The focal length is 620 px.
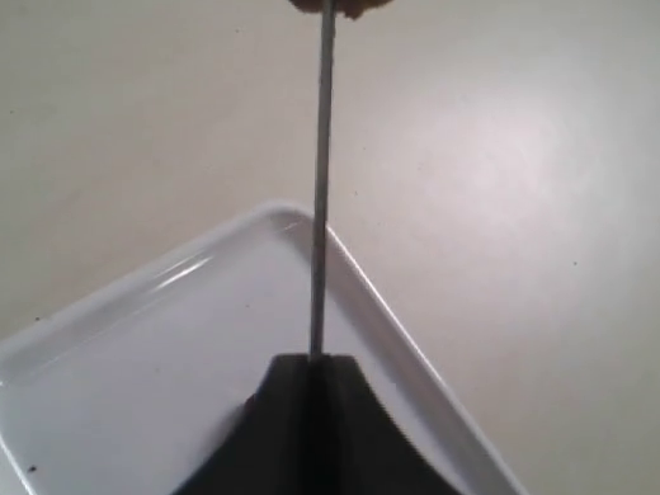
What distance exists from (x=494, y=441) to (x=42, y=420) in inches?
8.72

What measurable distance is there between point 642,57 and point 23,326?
587 mm

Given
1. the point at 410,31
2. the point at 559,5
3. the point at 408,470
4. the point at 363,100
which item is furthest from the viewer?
the point at 559,5

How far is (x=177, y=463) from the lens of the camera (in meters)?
0.256

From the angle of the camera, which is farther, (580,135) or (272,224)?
(580,135)

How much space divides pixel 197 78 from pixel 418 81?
0.164 metres

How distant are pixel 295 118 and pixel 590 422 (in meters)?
0.247

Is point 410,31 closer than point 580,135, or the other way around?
point 410,31

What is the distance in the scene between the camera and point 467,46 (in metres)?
0.481

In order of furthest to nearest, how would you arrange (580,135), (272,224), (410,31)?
(580,135) > (410,31) > (272,224)

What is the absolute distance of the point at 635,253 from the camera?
0.465 m

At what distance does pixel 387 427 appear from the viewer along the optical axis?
90mm

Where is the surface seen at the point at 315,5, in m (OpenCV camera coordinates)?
(-0.003, -0.043, 0.110)

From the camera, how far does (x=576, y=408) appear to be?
1.223 feet

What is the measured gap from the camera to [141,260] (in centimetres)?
28.5

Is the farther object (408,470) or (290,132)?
(290,132)

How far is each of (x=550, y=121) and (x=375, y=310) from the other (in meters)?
0.251

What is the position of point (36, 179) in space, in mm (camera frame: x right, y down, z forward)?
(-132, -31, 279)

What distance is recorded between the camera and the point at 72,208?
0.281 m

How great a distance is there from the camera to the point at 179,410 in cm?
26.4

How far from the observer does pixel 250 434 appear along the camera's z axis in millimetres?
86

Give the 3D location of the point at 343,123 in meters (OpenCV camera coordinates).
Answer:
(0.008, -0.076, 0.384)

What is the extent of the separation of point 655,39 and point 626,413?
41.6 centimetres
